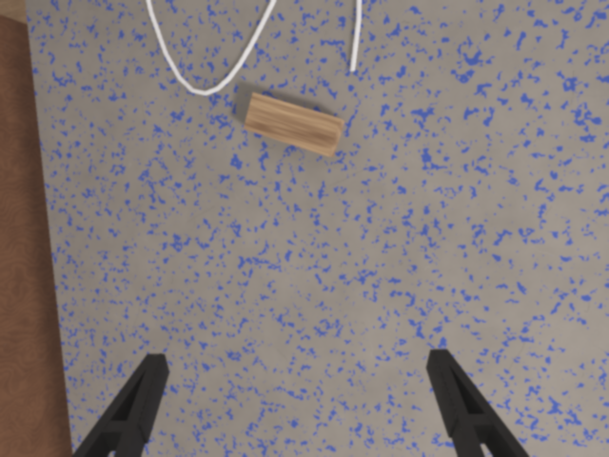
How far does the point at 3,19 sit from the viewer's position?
62.7 centimetres

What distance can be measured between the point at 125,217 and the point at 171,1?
0.214 meters

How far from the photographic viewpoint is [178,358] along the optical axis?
1.434 feet

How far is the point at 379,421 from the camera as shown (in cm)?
38.3

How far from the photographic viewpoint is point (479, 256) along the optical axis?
0.338 metres

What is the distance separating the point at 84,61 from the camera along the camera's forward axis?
419 millimetres

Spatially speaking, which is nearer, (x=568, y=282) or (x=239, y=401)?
(x=568, y=282)

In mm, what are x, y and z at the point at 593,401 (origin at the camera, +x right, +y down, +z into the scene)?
(230, 137, 329)

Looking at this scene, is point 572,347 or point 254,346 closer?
point 572,347

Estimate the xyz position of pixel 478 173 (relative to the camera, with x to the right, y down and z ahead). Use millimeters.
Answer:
(138, -44, 330)

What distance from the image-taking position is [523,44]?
30.8 cm

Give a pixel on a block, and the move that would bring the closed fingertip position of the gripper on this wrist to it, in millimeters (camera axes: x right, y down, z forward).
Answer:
(293, 125), offset (-7, -124, 228)

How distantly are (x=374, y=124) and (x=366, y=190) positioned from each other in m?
0.056

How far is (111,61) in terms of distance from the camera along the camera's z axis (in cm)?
41.0

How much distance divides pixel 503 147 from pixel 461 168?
0.112ft

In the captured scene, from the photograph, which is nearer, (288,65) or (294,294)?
(288,65)

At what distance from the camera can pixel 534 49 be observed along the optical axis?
30.7 centimetres

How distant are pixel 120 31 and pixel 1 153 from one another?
0.370 m
